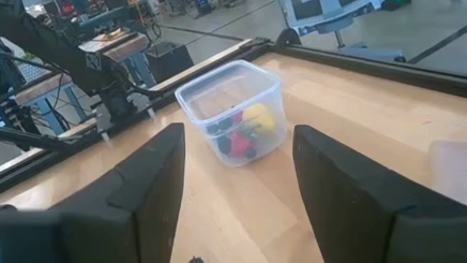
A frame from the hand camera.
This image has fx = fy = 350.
approach-axis distance from the fingertips to the container at 236,129: 28 centimeters
